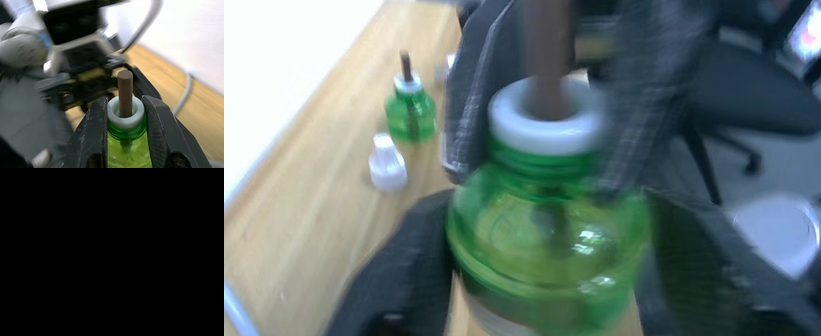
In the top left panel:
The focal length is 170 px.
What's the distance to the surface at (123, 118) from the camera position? About 0.085 metres.
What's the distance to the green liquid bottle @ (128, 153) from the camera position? About 0.092 metres.
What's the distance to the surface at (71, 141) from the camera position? About 0.065 metres.
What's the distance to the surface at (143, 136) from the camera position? About 0.088 metres.
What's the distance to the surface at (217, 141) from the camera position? About 0.289 metres.
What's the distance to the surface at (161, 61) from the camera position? About 0.522 metres.
